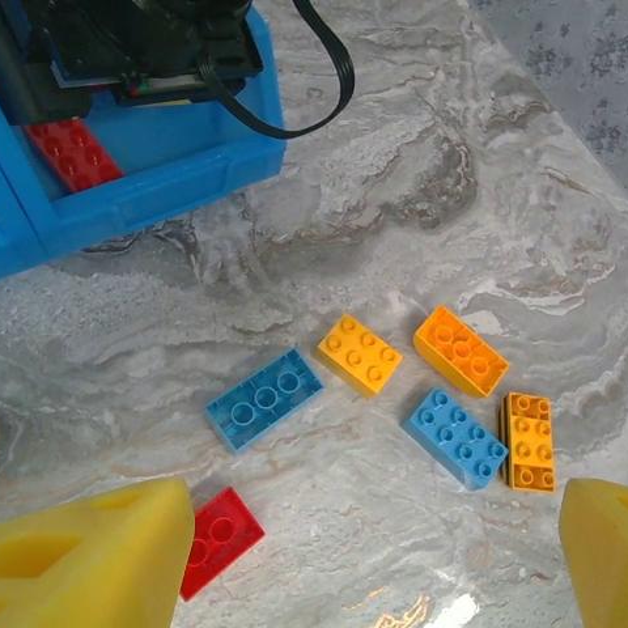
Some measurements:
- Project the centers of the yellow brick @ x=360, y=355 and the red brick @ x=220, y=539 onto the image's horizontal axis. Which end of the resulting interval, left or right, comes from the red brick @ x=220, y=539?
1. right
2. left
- 2
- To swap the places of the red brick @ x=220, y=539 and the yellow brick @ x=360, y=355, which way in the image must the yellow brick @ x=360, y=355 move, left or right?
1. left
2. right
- 1
